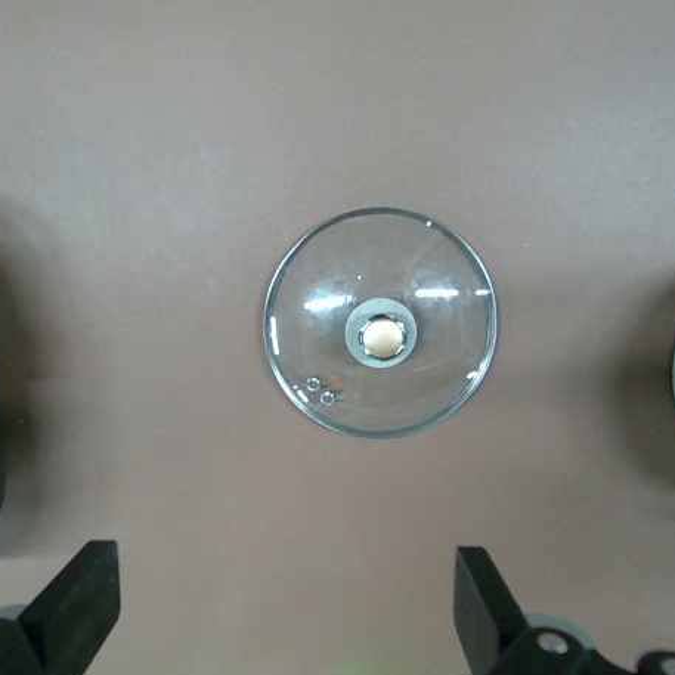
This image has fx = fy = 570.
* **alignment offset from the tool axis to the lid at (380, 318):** 63 mm to the right / 69 mm up
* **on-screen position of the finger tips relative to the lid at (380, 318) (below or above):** below
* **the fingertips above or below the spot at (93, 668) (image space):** above
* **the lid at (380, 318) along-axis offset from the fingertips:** 386 mm
